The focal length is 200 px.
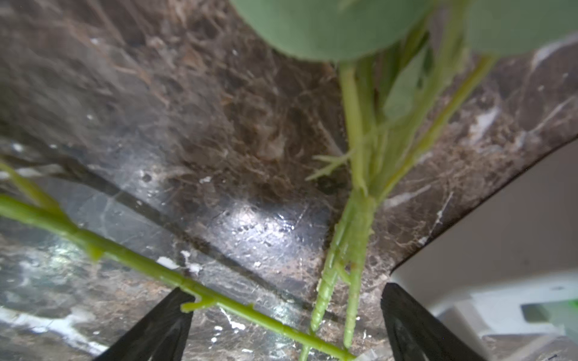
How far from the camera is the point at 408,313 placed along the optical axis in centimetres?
7.6

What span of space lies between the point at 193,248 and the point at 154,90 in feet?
0.196

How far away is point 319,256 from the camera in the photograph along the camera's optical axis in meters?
0.103

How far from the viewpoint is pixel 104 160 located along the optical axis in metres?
0.068

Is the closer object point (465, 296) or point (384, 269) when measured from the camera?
point (465, 296)

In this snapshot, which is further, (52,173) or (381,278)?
(381,278)

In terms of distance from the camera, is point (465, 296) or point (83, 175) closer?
point (83, 175)

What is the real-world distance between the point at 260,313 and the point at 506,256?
0.120 m

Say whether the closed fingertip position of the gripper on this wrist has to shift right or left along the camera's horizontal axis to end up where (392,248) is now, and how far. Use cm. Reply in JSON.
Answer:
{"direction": "right", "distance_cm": 5.7}

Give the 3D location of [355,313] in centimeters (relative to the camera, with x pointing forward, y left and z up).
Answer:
(12.7, -4.4, -7.8)

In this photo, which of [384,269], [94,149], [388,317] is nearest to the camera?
[94,149]

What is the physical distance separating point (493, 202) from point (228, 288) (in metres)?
0.139

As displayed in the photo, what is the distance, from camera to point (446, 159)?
0.294 ft

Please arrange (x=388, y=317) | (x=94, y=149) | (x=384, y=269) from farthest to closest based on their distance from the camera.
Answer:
(x=384, y=269) > (x=388, y=317) > (x=94, y=149)

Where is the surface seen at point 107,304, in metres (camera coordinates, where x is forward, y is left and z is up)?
(0.095, 0.084, -0.055)

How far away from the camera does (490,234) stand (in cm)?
9.5

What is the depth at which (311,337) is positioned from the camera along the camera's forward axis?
0.130 metres

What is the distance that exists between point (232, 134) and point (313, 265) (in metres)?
0.073

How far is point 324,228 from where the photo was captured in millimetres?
95

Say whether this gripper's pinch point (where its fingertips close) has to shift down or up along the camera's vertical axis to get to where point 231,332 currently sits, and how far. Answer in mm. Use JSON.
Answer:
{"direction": "down", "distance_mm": 33}

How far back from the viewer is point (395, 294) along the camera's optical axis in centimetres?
8.6

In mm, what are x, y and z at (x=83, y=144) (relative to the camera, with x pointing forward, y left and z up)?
(65, 65, 11)

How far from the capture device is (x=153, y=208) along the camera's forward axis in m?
0.078

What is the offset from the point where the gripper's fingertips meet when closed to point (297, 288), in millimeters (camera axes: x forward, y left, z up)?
(15, -6, -5)

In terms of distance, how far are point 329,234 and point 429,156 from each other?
54mm

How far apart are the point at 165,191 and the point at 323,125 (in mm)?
63

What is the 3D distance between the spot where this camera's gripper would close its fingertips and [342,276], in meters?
0.032
